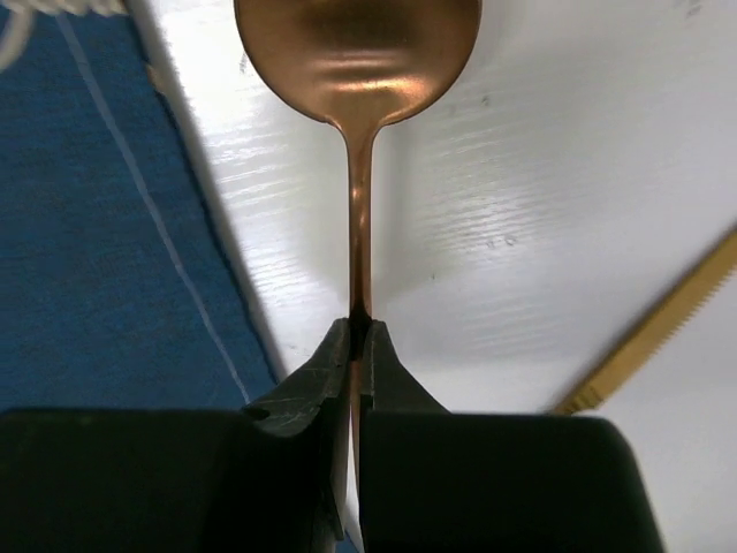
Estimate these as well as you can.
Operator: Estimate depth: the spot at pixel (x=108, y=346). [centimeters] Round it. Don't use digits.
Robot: Sixteen centimetres.
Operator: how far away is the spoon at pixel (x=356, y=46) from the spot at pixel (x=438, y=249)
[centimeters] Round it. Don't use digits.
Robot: Seven centimetres.
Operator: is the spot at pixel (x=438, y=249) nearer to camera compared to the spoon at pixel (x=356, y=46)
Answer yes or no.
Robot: No.
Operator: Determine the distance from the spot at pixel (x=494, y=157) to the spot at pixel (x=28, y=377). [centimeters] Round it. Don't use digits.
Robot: Nineteen centimetres.
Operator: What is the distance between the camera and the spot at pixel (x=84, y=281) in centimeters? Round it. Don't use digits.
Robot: Fifteen centimetres.
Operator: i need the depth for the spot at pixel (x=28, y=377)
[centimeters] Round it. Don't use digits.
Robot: Seventeen centimetres.
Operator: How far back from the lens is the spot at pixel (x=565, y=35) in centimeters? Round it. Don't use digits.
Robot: Twelve centimetres.
